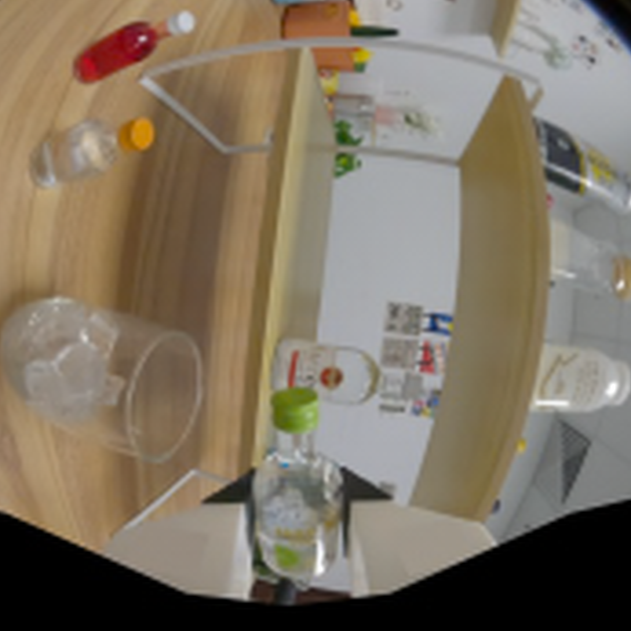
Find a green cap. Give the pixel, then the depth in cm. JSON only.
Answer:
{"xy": [297, 406], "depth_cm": 9.9}

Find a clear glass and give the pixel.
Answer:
[100,381]

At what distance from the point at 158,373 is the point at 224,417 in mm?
407

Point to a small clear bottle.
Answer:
(293, 497)

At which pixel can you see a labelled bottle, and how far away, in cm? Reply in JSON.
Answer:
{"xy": [326, 373], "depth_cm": 19.5}

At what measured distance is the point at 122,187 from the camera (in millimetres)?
227

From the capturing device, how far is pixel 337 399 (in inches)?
7.83

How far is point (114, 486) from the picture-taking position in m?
0.246

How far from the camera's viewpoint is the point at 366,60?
547mm

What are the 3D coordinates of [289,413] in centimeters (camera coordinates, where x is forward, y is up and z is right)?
(9.9, -3.2, -0.8)

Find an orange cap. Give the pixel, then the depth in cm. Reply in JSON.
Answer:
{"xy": [136, 136], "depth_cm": 12.3}

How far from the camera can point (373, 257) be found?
197.3cm

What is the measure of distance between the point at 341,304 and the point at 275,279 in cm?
184.1

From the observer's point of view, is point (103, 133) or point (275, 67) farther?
point (275, 67)

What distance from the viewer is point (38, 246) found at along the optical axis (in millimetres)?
152

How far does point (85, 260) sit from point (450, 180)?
2171mm

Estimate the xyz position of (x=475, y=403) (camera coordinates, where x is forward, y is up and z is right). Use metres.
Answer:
(0.232, -0.071, 0.133)

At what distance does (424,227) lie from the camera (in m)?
1.914

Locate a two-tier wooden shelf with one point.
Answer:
(304, 202)

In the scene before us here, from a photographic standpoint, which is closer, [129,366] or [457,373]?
[129,366]

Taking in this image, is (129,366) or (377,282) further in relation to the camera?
(377,282)

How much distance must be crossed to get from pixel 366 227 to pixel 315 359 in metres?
1.896

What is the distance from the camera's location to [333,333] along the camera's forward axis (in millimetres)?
2036
